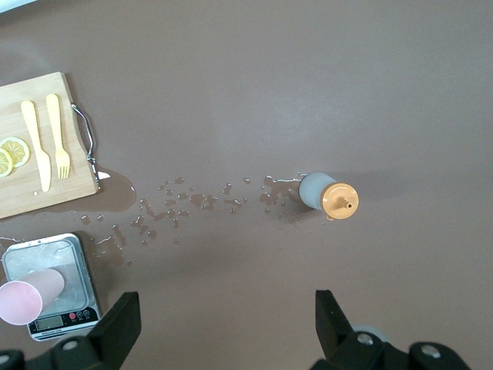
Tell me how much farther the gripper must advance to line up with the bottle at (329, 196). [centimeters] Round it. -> 27 cm
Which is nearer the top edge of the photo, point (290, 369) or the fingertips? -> the fingertips
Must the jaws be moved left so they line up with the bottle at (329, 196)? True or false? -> false
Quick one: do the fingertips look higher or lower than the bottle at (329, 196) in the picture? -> lower
